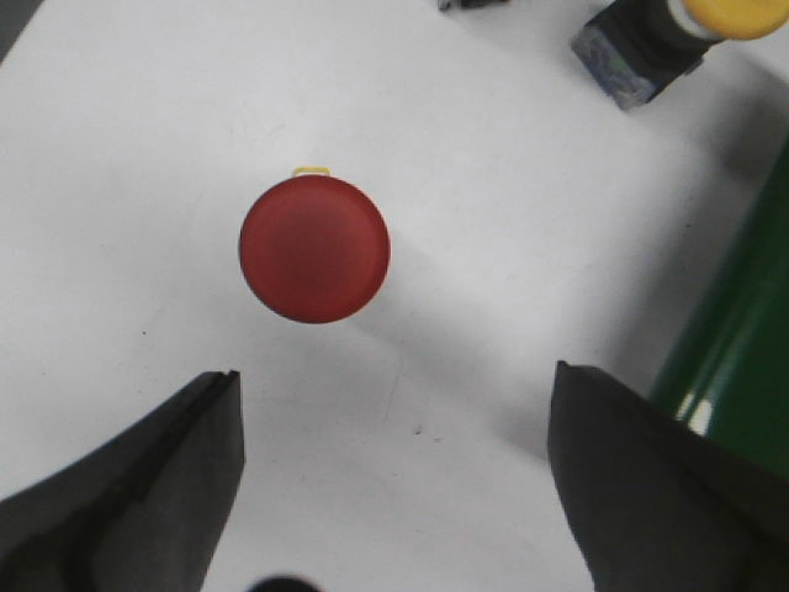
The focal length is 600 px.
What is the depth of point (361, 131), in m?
0.231
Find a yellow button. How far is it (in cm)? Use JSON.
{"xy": [730, 21], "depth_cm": 16.9}
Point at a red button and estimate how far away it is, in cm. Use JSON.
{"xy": [313, 246], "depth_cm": 15.2}
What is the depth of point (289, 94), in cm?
22.9
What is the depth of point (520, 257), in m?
0.237
